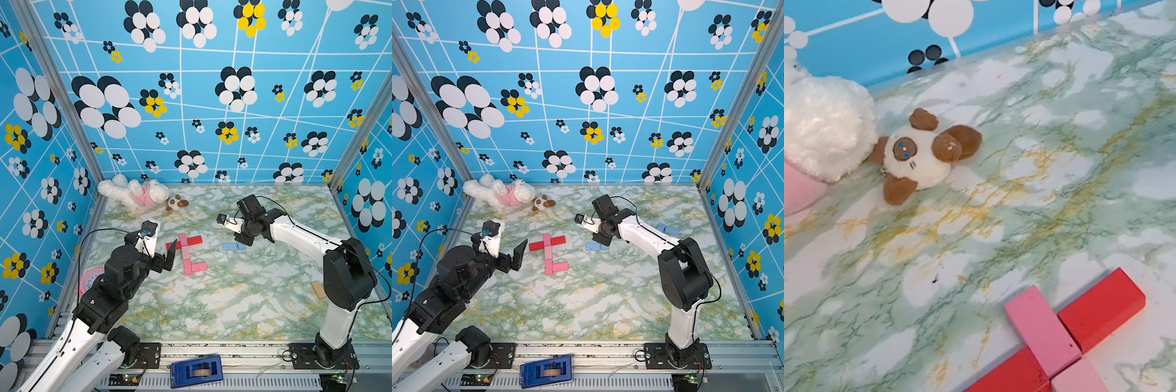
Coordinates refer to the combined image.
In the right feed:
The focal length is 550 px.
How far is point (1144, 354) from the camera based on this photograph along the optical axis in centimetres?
40.5

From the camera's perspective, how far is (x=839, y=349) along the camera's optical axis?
0.444 m

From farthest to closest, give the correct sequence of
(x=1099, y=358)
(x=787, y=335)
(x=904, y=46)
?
(x=904, y=46) → (x=787, y=335) → (x=1099, y=358)

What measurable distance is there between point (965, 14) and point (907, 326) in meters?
0.367

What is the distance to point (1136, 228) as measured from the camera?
46.7 centimetres

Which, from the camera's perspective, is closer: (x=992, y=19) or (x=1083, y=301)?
(x=1083, y=301)

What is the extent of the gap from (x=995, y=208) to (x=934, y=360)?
0.137 metres

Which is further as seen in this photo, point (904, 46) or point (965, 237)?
point (904, 46)

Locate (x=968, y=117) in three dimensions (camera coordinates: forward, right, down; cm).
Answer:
(58.3, -0.9, -8.2)

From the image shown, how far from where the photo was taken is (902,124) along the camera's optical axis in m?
0.589

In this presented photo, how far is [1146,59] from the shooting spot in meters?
0.596

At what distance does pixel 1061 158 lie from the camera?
0.529m

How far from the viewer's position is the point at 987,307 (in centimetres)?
44.8

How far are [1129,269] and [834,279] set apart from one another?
247 millimetres

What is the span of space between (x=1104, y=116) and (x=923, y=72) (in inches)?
8.90

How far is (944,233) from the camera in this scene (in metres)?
0.496

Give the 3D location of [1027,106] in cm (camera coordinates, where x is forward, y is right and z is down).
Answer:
(57.9, 5.3, -9.3)
